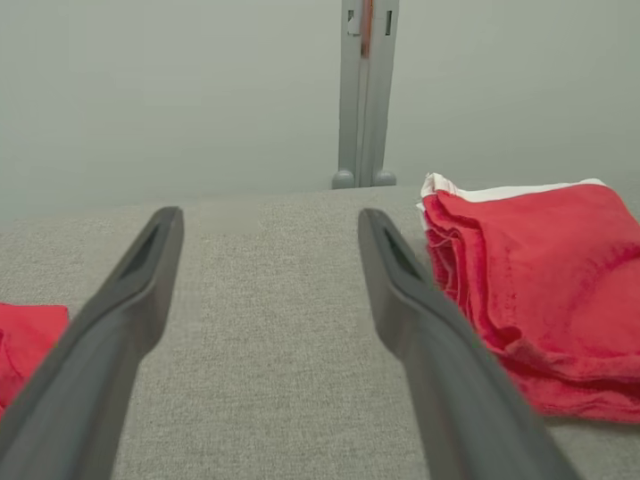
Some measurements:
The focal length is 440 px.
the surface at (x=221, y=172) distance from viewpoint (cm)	72.8
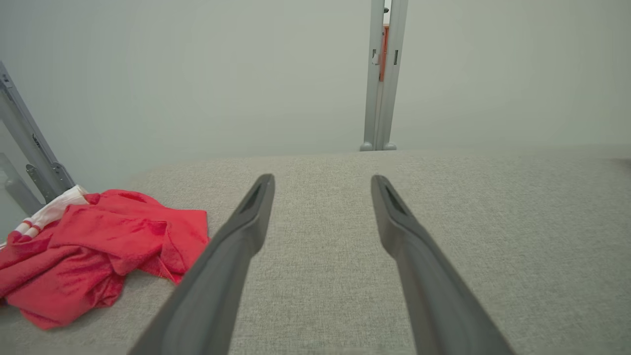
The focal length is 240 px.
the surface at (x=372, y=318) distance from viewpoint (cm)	18.0
